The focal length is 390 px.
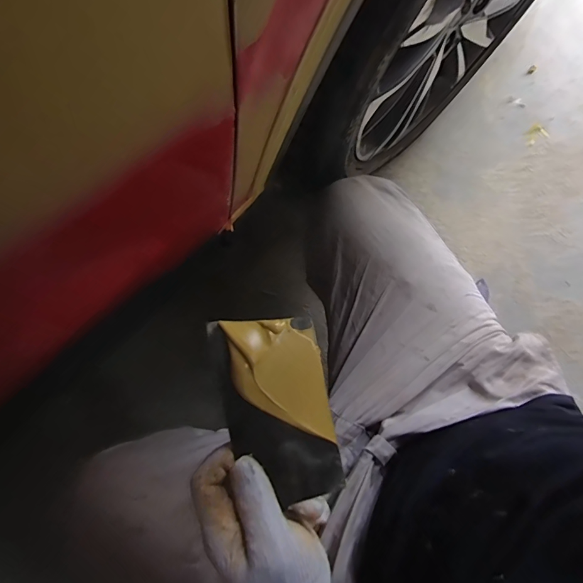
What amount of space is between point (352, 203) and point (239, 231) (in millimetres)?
328

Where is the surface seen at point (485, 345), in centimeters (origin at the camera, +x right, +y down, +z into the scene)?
(22.6, 6.3, 45.0)

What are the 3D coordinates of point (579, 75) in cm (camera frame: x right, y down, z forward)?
(66.7, -50.1, 89.5)

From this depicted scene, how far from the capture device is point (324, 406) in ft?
0.902

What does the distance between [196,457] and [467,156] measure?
80.0 cm

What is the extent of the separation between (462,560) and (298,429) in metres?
0.170

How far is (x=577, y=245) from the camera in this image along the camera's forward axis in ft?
2.725

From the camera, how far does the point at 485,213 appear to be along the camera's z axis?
83.6 centimetres

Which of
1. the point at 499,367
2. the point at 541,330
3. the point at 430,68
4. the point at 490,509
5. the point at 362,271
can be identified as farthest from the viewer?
the point at 541,330

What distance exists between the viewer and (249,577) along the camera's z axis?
0.237 metres

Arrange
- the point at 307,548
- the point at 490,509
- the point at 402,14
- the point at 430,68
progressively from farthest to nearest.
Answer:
the point at 430,68, the point at 402,14, the point at 490,509, the point at 307,548

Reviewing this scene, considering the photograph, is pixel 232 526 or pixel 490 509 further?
pixel 490 509

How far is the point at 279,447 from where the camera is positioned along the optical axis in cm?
27.3

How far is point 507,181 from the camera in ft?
2.777

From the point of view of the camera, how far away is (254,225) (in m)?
0.821

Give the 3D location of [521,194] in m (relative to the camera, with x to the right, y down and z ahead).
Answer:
(0.503, -0.212, 0.845)

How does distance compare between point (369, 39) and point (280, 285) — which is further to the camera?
point (280, 285)

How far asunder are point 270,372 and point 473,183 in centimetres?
76.9

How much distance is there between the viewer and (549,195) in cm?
84.6

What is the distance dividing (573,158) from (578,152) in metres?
0.020

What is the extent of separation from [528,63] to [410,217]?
2.196 feet

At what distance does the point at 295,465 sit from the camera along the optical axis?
0.274 meters

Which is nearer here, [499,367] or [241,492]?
[241,492]
